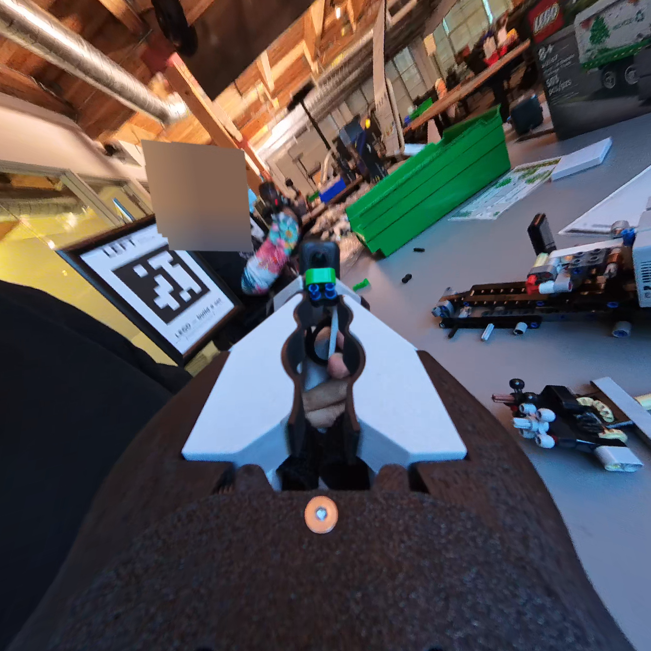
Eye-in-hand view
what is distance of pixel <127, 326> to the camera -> 2261 mm
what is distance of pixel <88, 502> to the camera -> 206 mm
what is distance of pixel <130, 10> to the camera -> 2617 mm
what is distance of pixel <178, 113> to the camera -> 3369 mm
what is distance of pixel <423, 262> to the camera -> 429 mm
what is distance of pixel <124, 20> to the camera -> 2642 mm
